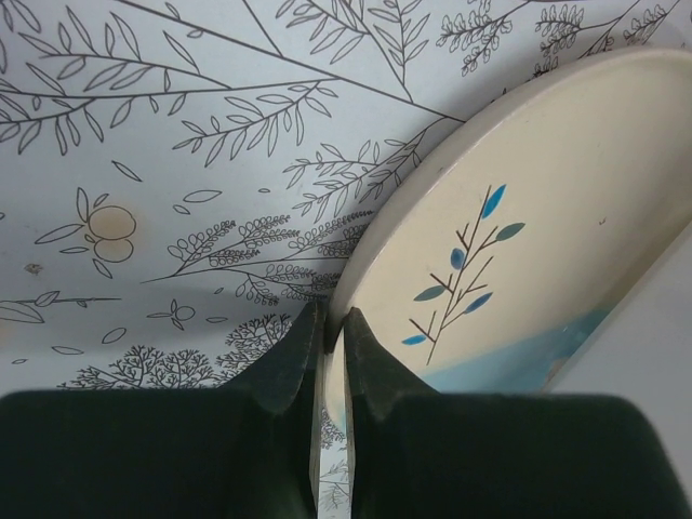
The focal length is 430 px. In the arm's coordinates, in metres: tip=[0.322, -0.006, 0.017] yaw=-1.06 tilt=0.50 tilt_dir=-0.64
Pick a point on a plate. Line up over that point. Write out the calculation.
Plate: pixel (530, 222)
Going straight down, the gripper lands at: (333, 314)
Error right in the picture: about 0.097 m
Error up in the picture: about 0.007 m
Picture right, in the arm's axes = (cos(yaw), sin(yaw)) = (cos(-1.06), sin(-1.06)) = (0.489, -0.872)
Picture up, in the arm's axes = (-sin(yaw), cos(yaw)) = (0.872, 0.489)
Move = error right * picture right + error up * picture up = 0.097 * (0.489, -0.872) + 0.007 * (0.872, 0.489) = (0.054, -0.081) m
Target = tip + move = (0.322, -0.006) + (0.054, -0.081) = (0.376, -0.087) m
Length of the move = sqrt(0.054^2 + (-0.081)^2) = 0.097 m
Lined up before moving (within 0.02 m)? 0.097 >= 0.02, so no
